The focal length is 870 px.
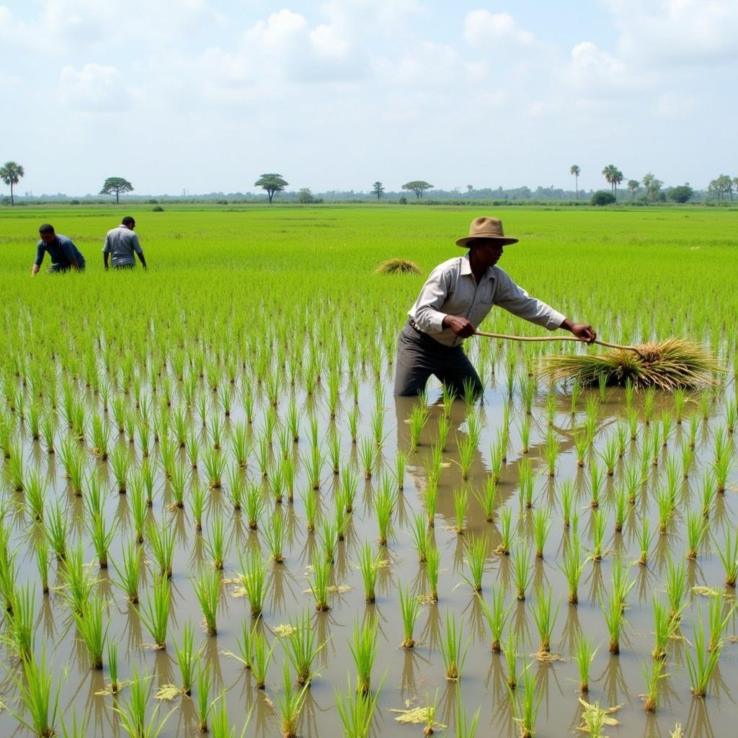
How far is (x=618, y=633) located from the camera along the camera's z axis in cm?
224

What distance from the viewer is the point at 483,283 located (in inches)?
189

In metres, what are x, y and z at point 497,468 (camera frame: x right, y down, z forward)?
(0.54, 0.42, 3.63)

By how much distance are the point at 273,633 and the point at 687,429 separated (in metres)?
2.85

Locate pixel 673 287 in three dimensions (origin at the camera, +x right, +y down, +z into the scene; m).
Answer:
(3.18, -0.85, 9.05)

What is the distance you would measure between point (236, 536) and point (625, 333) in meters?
4.29

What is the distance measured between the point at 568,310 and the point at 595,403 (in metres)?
2.94

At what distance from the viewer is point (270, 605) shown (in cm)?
255

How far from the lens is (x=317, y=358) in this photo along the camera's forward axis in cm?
614

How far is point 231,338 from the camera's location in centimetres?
662

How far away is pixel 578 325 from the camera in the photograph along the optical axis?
15.1ft

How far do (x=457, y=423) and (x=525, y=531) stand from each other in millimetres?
1563

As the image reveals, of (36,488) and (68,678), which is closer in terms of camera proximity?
(68,678)

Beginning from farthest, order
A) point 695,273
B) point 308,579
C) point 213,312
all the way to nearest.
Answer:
point 695,273
point 213,312
point 308,579

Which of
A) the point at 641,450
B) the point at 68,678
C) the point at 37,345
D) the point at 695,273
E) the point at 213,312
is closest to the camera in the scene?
the point at 68,678

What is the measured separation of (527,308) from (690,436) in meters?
1.25

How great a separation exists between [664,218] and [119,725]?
35.2m

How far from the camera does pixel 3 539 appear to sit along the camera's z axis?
283cm

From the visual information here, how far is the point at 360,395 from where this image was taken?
5301 mm

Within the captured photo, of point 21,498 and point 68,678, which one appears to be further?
point 21,498

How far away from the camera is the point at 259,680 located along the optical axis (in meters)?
2.11

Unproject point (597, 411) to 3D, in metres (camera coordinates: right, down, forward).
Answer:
(1.30, 0.24, 4.94)
